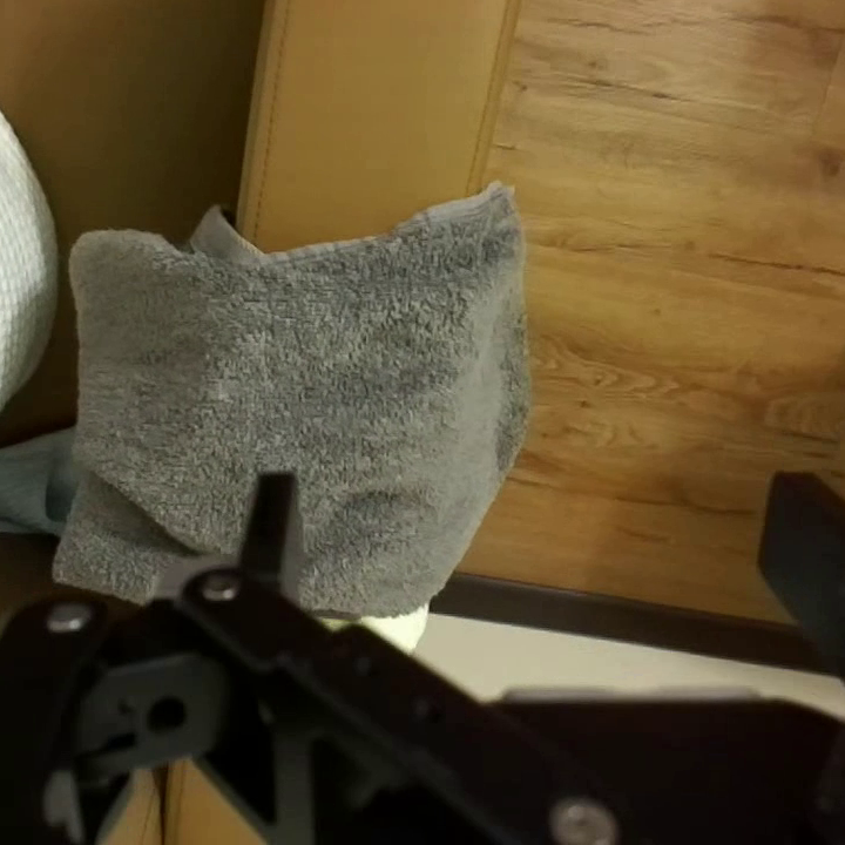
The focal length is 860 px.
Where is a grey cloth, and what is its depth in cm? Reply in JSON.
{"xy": [320, 362], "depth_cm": 36.0}
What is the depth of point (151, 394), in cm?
38.1
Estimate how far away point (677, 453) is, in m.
1.161
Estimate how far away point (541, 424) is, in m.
1.152
